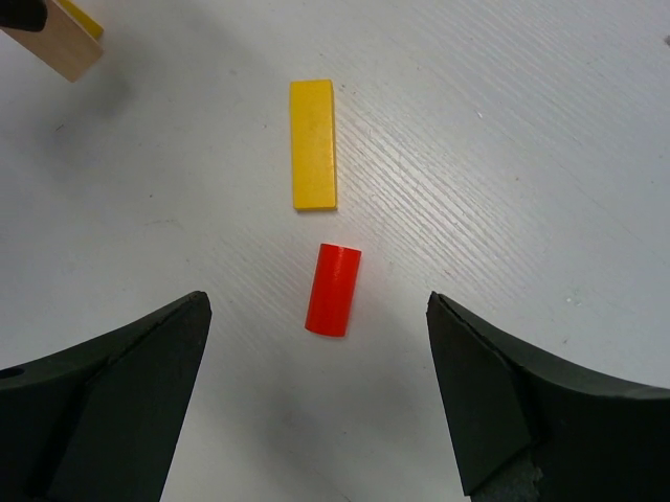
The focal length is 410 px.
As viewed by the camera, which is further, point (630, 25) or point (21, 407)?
point (630, 25)

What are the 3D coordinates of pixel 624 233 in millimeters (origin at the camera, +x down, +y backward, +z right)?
(-13, -231, 165)

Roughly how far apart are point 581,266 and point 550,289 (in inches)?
0.86

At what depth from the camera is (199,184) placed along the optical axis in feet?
0.846

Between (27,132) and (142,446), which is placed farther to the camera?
(27,132)

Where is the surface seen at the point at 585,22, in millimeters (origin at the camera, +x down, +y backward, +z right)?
(-136, -234, 145)

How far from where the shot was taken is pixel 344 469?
0.808 ft

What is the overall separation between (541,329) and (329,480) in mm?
155

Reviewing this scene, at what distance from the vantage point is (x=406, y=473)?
242 mm

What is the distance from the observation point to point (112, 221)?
0.866 ft

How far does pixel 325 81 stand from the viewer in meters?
0.238

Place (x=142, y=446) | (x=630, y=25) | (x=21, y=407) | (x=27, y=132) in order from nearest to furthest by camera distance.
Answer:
(x=21, y=407) < (x=142, y=446) < (x=630, y=25) < (x=27, y=132)

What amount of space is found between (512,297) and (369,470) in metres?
0.133

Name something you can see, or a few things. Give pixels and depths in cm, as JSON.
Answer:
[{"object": "red cylinder", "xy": [333, 289], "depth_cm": 22.9}, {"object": "yellow plank", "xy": [313, 143], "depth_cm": 23.8}]

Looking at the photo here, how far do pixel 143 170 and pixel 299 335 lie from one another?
0.145 metres

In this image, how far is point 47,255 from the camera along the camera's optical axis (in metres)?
0.269

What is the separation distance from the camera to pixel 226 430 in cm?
25.4

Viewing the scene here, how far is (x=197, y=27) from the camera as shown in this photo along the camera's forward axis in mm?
259
